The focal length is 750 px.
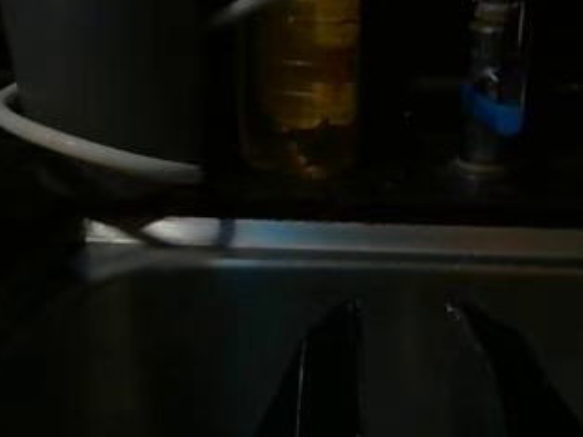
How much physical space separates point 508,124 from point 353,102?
0.108 m

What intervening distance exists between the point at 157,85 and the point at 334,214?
0.432ft

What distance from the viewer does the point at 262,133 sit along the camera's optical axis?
0.502m

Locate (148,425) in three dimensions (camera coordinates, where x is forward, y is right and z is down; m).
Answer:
(0.464, -0.088, 0.128)

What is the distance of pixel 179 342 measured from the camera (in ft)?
1.509

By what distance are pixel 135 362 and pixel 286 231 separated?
12.0 centimetres

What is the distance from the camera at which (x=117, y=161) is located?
42.2 centimetres

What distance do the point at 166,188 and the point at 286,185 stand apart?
0.253 ft

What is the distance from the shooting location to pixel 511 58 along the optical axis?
41.8cm

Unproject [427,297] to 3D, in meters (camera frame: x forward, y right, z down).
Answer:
(0.445, 0.082, 0.048)

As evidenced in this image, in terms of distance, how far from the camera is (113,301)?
0.440m

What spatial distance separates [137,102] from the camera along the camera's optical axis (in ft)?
1.441

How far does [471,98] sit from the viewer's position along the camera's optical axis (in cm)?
45.5

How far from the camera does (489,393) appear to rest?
0.082m

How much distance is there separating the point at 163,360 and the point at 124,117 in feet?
0.487

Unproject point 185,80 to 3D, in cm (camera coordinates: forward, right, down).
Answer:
(45.3, -6.4, -8.4)

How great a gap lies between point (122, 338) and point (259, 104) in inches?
6.87

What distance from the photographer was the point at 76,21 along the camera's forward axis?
1.370 ft
